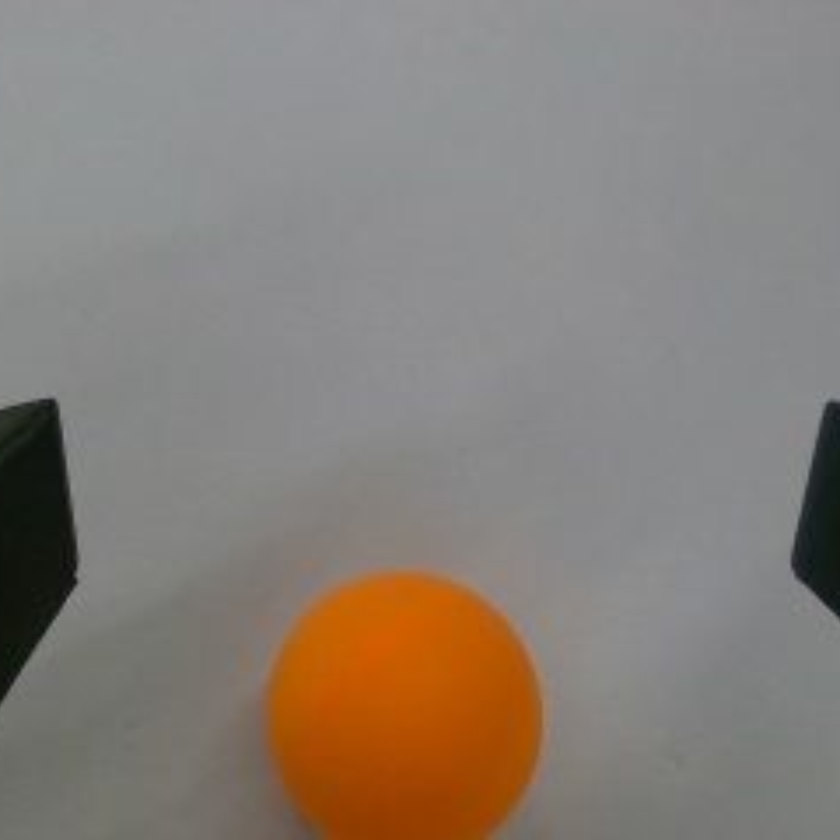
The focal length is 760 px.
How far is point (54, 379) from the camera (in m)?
0.157
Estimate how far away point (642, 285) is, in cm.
18.7
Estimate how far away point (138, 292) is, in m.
0.170
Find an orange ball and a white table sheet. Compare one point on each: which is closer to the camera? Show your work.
Orange ball: at (407, 701), depth: about 10.0 cm
White table sheet: at (400, 229), depth: about 18.7 cm
Depths: 10.0 < 18.7
Answer: orange ball
